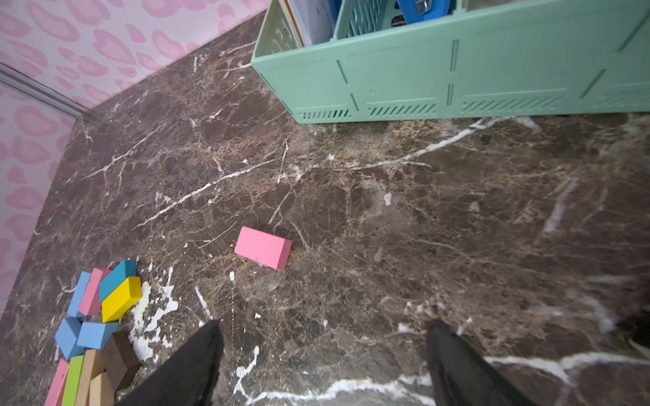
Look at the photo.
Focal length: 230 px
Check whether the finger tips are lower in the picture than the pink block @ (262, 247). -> yes
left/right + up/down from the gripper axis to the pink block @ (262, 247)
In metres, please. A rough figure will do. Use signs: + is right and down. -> [-0.06, 0.06]
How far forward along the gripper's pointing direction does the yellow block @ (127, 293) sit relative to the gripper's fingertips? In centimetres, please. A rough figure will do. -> 16
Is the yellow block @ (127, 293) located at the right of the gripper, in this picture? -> no
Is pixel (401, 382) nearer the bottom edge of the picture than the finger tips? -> yes
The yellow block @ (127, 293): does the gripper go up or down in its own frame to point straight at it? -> down
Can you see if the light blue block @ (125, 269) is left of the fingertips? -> yes
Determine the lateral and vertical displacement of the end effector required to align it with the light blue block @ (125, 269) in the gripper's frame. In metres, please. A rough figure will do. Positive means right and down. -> [-0.28, 0.14]
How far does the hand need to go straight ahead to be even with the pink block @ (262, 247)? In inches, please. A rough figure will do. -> 5
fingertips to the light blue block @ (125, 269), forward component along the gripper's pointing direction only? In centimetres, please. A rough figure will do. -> 19
